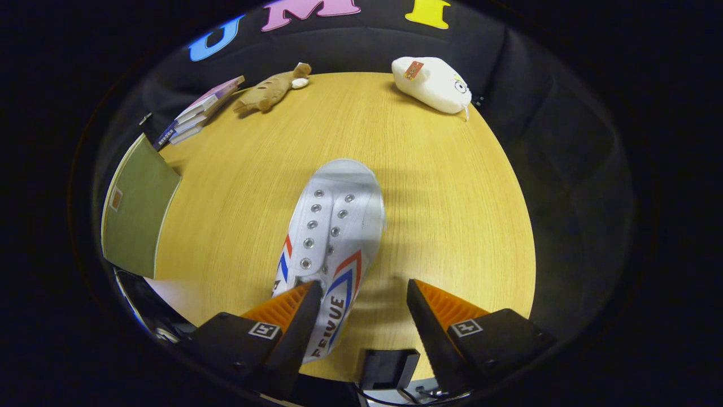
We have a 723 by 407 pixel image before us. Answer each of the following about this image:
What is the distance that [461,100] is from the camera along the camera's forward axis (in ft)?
0.88

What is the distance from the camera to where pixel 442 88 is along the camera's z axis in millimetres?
254

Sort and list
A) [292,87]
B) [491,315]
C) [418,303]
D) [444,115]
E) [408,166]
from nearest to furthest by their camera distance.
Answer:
[491,315] → [418,303] → [408,166] → [444,115] → [292,87]

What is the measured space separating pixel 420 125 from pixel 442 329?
13.30 inches

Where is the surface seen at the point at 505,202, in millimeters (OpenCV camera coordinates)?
(204, -14, 216)

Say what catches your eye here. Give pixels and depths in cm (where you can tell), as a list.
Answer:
- olive-green flat panel (138,215)
- white plush toy (435,85): 25.3 cm
- round wooden table (440,226): 20.2 cm
- brown plush toy (271,90): 31.3 cm
- white canvas shoe (333,226)

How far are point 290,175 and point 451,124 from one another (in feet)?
1.02

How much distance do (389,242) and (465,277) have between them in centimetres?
10.0

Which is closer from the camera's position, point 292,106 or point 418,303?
point 418,303

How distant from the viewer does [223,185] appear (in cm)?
24.1

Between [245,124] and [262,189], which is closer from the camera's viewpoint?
[262,189]

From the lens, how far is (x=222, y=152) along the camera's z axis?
0.28 meters

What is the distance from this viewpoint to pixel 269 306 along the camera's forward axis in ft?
0.31

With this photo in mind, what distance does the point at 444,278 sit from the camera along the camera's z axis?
174mm

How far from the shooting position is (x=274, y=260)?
0.604 ft

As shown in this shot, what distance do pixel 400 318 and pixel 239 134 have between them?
474 millimetres

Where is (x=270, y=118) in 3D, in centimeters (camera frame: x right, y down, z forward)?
(-21.4, -23.5, 32.6)

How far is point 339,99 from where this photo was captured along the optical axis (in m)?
0.35
